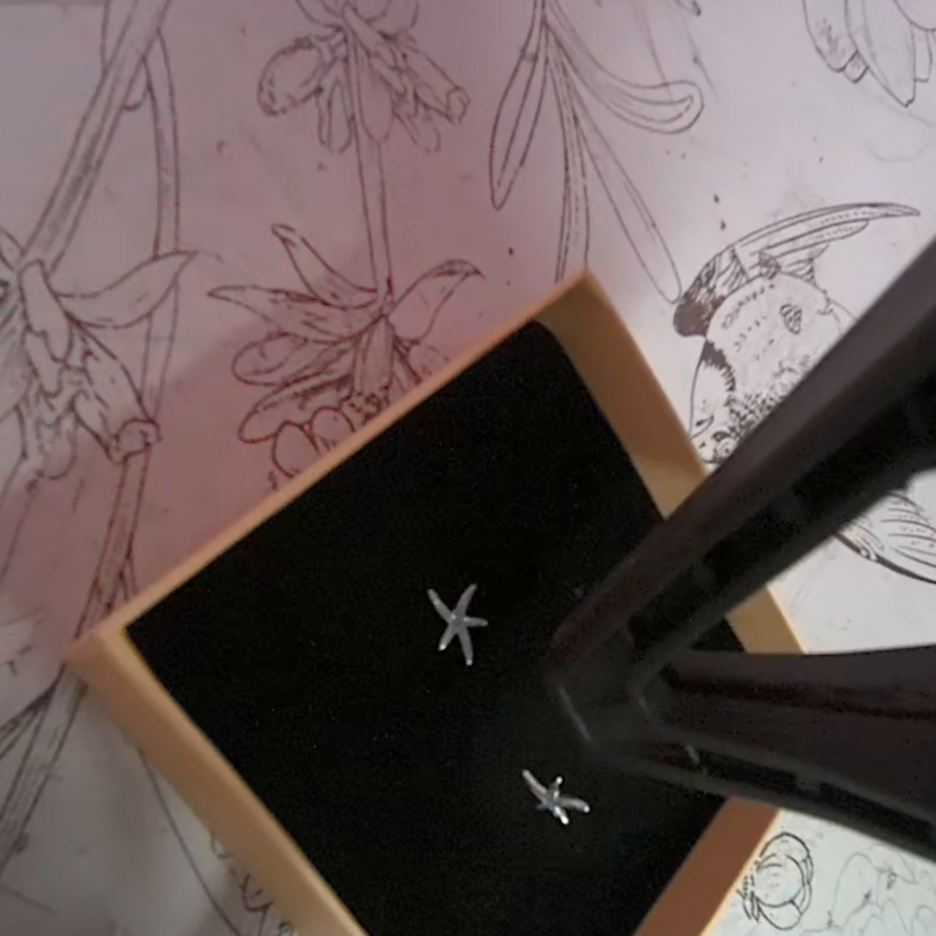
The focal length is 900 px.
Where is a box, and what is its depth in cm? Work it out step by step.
Position in the image: (503, 917)
Endpoints: (321, 460), (704, 935)
Apparent size = sqrt((704 - 321)**2 + (935 - 460)**2) = 610 px
True size ~ 9.3 cm
Depth = focal length * true size / apparent size = 900 * 9.3 / 610 = 13.7 cm
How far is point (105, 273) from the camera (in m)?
0.130
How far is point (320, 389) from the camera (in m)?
0.148
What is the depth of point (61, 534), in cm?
12.3
